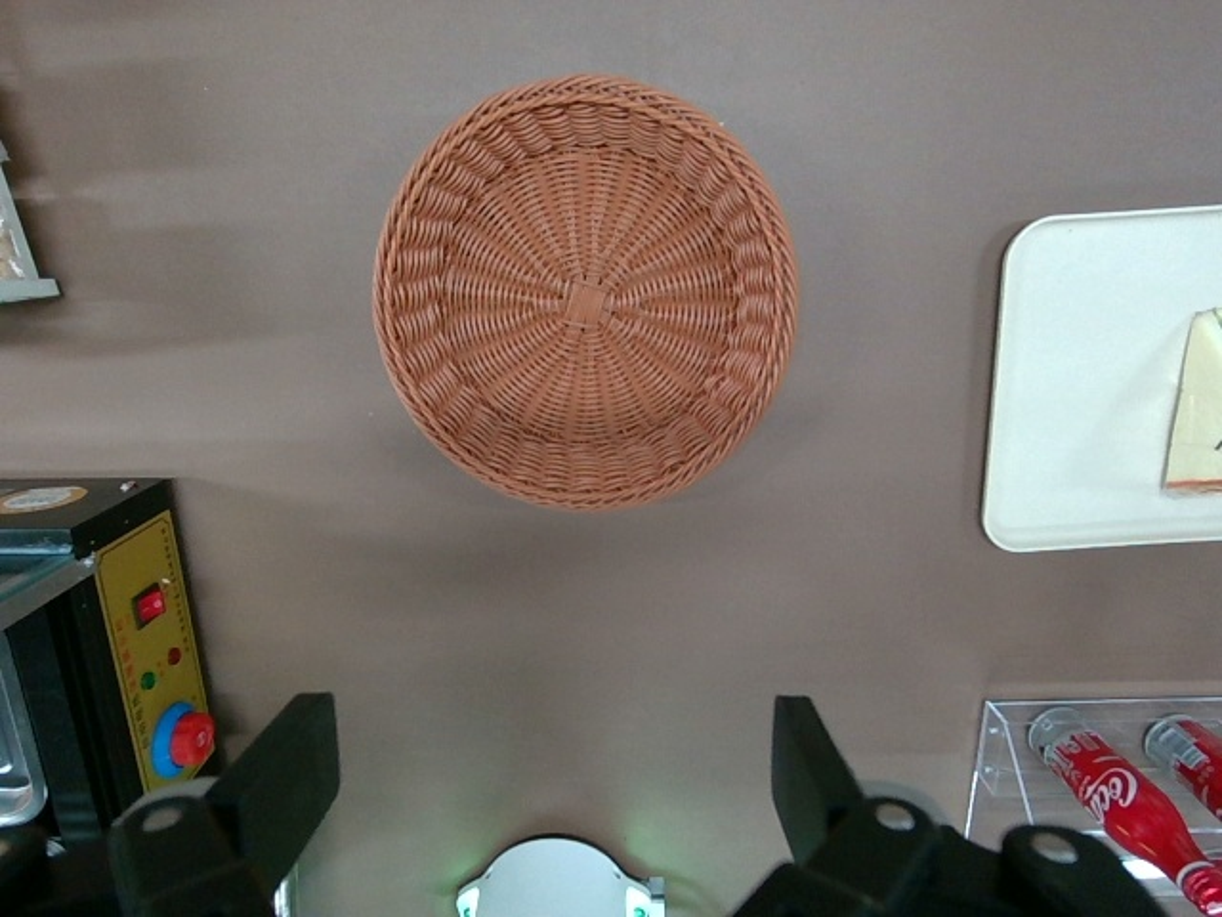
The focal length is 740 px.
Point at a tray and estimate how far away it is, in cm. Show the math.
Pixel: (1104, 291)
Opposite edges: (1102, 214), (1102, 545)
Apparent size = 545 - 214 = 331 px
Physical size ≈ 26.7 cm
Depth = focal length × physical size / apparent size = 740 × 26.7 / 331 = 59.7 cm
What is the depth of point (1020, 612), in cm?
64.0
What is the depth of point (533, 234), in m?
0.537
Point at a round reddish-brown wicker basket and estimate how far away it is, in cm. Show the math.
Pixel: (587, 276)
Opposite edges: (585, 77), (585, 507)
Apparent size = 507 - 77 = 430 px
Physical size ≈ 28.9 cm
Depth = focal length × physical size / apparent size = 740 × 28.9 / 430 = 49.7 cm
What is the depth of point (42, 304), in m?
0.566
